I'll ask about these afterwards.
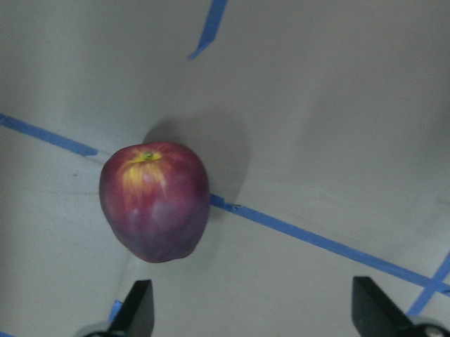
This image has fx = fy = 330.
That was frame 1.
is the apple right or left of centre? Left.
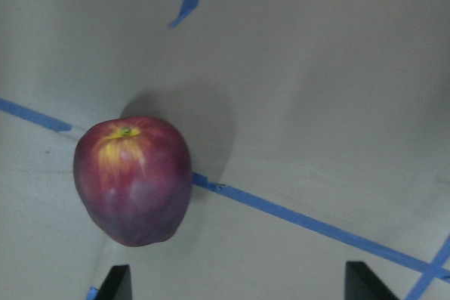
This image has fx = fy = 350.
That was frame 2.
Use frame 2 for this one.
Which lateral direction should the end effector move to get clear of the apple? Right.
